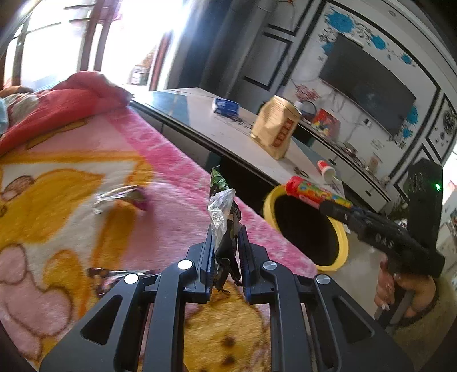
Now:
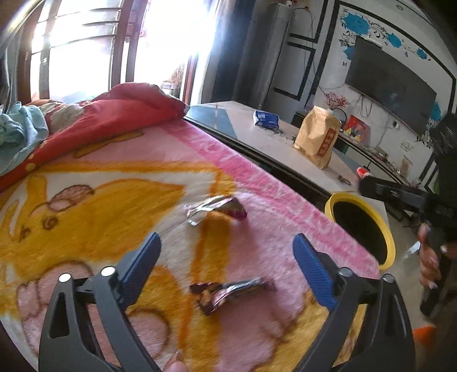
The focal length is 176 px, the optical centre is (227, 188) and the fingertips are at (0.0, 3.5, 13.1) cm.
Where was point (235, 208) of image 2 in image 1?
[138, 198]
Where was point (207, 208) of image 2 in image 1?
[110, 198]
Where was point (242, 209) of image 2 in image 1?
[149, 199]
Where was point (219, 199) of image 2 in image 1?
[125, 189]
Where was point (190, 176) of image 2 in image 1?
[113, 165]
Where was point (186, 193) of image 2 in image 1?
[104, 182]
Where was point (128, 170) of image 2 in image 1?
[63, 161]
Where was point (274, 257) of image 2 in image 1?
[173, 250]
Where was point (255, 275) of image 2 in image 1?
[148, 267]
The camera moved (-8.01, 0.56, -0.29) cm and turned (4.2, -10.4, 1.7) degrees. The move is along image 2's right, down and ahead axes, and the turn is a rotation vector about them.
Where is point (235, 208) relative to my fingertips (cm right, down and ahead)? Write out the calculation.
Same point in image 1: (138, 198)
Lens distortion: too large to triangulate
Depth by eye ≈ 20.9 cm
Right of the camera = (x − centre x) × depth / focal length = (235 − 227) × 20.9 / 176 = 0.9 cm
Down from the camera = (y − centre y) × depth / focal length = (208 − 188) × 20.9 / 176 = 2.4 cm
From the fingertips = (right, down, depth) − fingertips = (0.9, 2.4, 20.9) − (0.0, 3.5, 13.1) = (0.9, -1.1, 7.8) cm
Would closing now pinch that exact spot? no
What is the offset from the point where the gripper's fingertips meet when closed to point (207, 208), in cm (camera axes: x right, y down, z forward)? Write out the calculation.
Same point in image 1: (110, 198)
Lens distortion: too large to triangulate
Depth by eye ≈ 19.9 cm
Right of the camera = (x − centre x) × depth / focal length = (207 − 227) × 19.9 / 176 = -2.3 cm
Down from the camera = (y − centre y) × depth / focal length = (208 − 188) × 19.9 / 176 = 2.3 cm
From the fingertips = (right, down, depth) − fingertips = (-2.3, 2.3, 19.9) − (0.0, 3.5, 13.1) = (-2.3, -1.2, 6.8) cm
Would closing now pinch that exact spot? no
